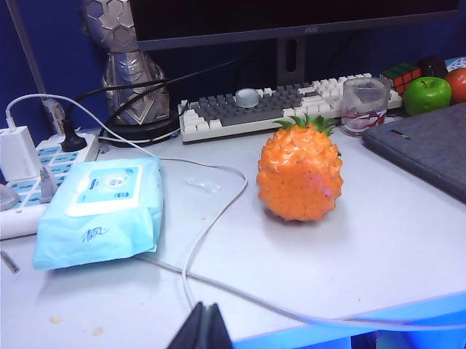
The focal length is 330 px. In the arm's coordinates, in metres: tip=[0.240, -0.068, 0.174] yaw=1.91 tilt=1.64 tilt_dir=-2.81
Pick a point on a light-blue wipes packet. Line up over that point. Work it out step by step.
Light-blue wipes packet: pixel (102, 211)
Spot straight below the gripper: below the picture
Gap right in the picture ≈ -0.150 m
Gap up in the picture ≈ 0.232 m
Picture right, in the arm's axes = (cos(yaw), sin(yaw)) = (cos(1.91), sin(1.91)) = (-0.333, 0.943)
Picture up, in the arm's axes = (-sin(yaw), cos(yaw)) = (-0.943, -0.333)
Move = gap right × picture right + gap up × picture up = -0.150 × (-0.333, 0.943) + 0.232 × (-0.943, -0.333) = (-0.169, -0.219) m
Target = tip + move = (0.240, -0.068) + (-0.169, -0.219) = (0.071, -0.287) m
Distance to move = √((-0.169)² + (-0.219)²) = 0.277 m
Lined up to begin with (within 0.02 m)? 0.277 ≥ 0.02, so no
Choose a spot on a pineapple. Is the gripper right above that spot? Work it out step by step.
Pineapple: pixel (300, 172)
Spot straight below the gripper: below the picture
Gap right in the picture ≈ 0.062 m
Gap up in the picture ≈ 0.242 m
Picture right, in the arm's axes = (cos(yaw), sin(yaw)) = (cos(1.91), sin(1.91)) = (-0.333, 0.943)
Picture up, in the arm's axes = (-sin(yaw), cos(yaw)) = (-0.943, -0.333)
Move = gap right × picture right + gap up × picture up = 0.062 × (-0.333, 0.943) + 0.242 × (-0.943, -0.333) = (-0.249, -0.022) m
Target = tip + move = (0.240, -0.068) + (-0.249, -0.022) = (-0.009, -0.090) m
Distance to move = √((-0.249)² + (-0.022)²) = 0.250 m
Lined up (within 0.02 m)? 0.250 ≥ 0.02, so no
